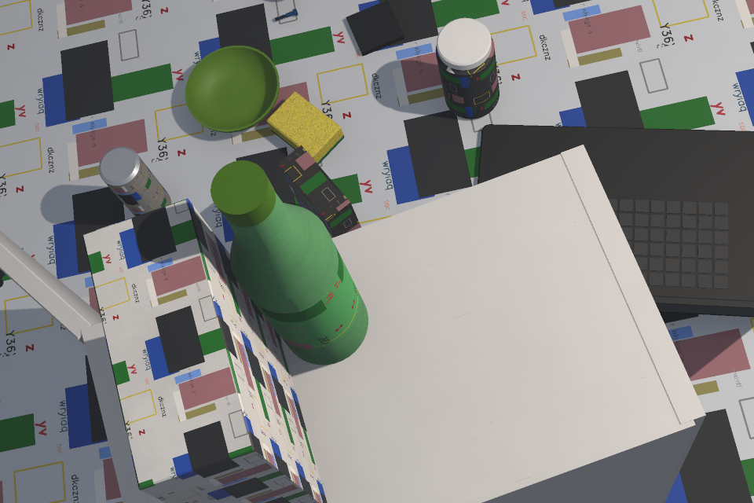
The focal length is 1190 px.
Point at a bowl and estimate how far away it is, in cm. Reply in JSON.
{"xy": [232, 89], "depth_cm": 163.1}
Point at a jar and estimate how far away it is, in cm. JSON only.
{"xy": [467, 67], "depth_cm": 144.0}
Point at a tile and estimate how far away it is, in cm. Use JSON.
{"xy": [375, 27], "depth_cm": 162.5}
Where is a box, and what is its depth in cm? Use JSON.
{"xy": [318, 192], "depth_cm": 136.2}
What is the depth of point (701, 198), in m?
1.466
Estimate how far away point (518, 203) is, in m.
0.827
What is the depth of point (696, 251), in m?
1.443
